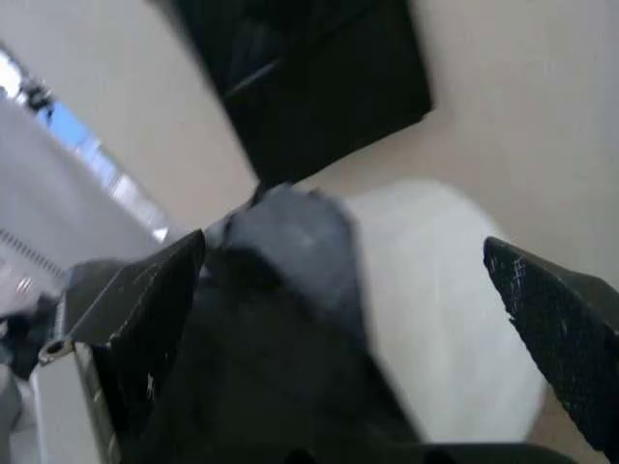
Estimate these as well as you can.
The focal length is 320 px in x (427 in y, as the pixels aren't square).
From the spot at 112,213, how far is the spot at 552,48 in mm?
1283 mm.
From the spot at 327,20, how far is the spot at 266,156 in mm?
150 mm.
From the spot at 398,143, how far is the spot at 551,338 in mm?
359 mm.
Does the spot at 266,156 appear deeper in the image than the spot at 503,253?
Yes.
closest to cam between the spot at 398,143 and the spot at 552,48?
The spot at 552,48.
